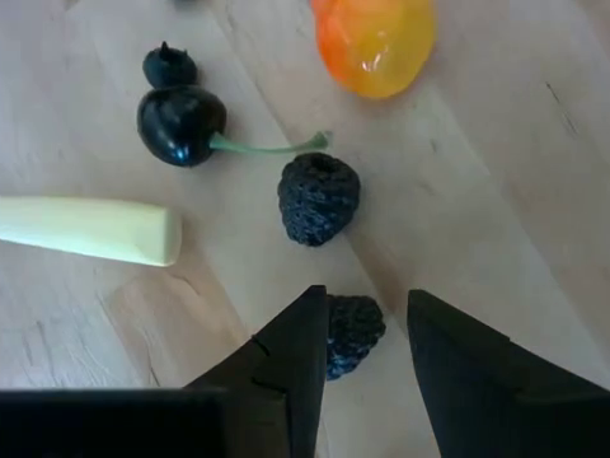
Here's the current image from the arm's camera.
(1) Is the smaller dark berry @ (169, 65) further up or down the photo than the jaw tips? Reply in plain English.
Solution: In the photo, the smaller dark berry @ (169, 65) appears further up.
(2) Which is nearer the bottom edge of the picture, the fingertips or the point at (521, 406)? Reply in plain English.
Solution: The point at (521, 406) is closer to the bottom edge than the fingertips.
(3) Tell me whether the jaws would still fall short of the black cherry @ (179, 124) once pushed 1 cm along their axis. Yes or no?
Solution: Yes
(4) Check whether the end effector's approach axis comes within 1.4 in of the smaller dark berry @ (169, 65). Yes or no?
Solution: No
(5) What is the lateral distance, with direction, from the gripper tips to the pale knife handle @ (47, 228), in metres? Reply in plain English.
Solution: I need to move sideways to line up with the pale knife handle @ (47, 228), and the move is 0.103 m left.
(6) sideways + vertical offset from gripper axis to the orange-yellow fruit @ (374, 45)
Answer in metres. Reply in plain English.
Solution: To line the gripper up with the orange-yellow fruit @ (374, 45) in its own frame, it should move 0.001 m right and 0.064 m up.
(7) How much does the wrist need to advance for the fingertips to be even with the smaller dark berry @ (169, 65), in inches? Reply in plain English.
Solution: In the pointing direction, the distance still to close between the jaws and the smaller dark berry @ (169, 65) is 1.5 in.
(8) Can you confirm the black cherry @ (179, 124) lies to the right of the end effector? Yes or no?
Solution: No
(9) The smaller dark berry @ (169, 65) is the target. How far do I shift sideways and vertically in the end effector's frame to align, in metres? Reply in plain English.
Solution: To center the smaller dark berry @ (169, 65) on the tool axis, the gripper moves 0.059 m left and 0.061 m up.
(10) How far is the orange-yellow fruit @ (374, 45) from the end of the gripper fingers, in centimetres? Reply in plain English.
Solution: The Euclidean distance from the gripper fingertips to the orange-yellow fruit @ (374, 45) is 6.6 cm.
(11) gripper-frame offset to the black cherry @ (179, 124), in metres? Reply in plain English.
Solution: Measured from the fingertips in the gripper's frame, the black cherry @ (179, 124) lies 0.053 m left, 0.045 m up and 0.024 m forward.
